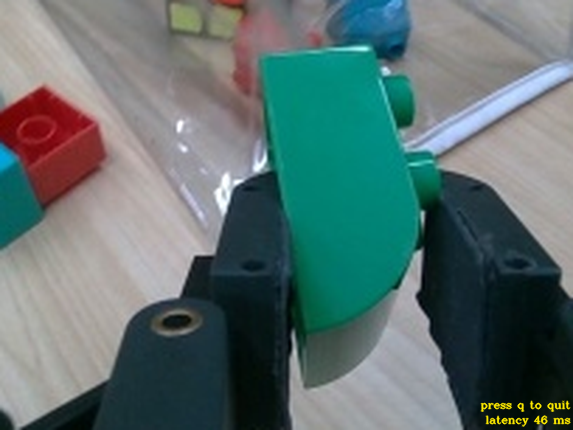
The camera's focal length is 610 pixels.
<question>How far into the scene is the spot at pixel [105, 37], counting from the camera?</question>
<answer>28.5 centimetres</answer>
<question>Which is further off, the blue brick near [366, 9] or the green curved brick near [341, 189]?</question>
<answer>the blue brick</answer>
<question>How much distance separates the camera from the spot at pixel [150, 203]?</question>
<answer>22.7 centimetres</answer>
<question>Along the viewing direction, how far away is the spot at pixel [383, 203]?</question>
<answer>9.1 centimetres</answer>
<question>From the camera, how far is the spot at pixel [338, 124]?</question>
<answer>9.7 centimetres</answer>
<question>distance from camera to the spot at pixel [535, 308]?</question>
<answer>7.3 centimetres</answer>
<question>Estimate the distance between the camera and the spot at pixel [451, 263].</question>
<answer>8.9 centimetres</answer>
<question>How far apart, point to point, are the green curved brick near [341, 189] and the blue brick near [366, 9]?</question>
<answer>22.0 centimetres</answer>
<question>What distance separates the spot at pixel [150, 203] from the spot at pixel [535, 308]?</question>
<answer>17.4 centimetres</answer>
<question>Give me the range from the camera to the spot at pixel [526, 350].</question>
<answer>7.6 centimetres</answer>
